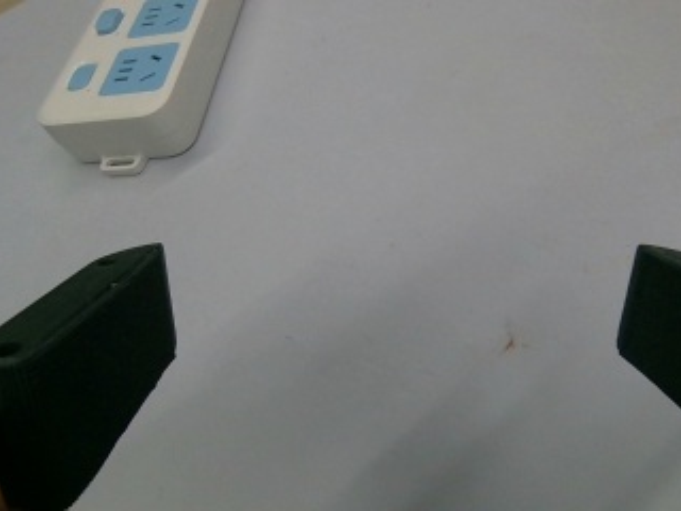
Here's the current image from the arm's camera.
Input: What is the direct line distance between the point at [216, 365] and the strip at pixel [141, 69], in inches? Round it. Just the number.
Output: 6
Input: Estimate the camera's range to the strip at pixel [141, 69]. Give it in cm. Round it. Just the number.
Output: 23
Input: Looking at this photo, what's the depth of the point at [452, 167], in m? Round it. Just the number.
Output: 0.19
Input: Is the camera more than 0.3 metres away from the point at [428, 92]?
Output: nope
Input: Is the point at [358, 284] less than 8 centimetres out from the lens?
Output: nope
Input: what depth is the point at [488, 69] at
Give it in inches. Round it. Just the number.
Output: 9
